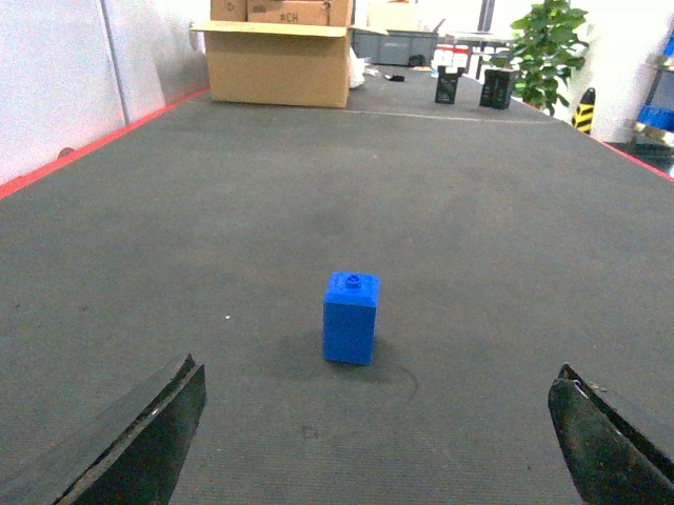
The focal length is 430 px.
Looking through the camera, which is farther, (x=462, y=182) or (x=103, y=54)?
(x=103, y=54)

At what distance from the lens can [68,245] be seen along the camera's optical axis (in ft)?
1.808

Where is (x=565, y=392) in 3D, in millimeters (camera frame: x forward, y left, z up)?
(96, -50, -30)

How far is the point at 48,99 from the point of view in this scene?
832 mm

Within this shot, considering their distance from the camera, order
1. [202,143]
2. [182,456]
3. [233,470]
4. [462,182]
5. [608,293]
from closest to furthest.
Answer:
[182,456], [233,470], [608,293], [462,182], [202,143]

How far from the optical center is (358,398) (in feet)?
1.150

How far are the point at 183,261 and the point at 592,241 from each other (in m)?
0.583

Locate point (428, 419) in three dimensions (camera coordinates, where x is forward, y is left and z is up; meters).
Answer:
(0.335, -0.065, -0.124)

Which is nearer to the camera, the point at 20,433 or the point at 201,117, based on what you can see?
the point at 20,433

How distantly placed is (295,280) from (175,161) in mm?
522

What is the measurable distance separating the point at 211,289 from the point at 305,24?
113.6 centimetres

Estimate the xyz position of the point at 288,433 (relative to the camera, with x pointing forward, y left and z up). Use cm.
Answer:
(31.8, 4.3, -12.9)

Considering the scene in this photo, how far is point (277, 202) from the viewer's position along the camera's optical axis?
0.703 metres

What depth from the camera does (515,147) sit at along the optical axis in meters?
1.090

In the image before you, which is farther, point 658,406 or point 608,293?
point 608,293

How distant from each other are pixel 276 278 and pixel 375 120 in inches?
36.07

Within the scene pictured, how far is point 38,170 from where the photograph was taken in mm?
796

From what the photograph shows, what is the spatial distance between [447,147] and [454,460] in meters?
0.879

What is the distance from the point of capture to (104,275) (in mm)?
493

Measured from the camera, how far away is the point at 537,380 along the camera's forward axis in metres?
0.376

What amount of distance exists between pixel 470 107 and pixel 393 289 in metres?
1.281

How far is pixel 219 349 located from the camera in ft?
1.288

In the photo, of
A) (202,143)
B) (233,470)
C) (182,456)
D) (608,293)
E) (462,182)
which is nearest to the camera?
(182,456)
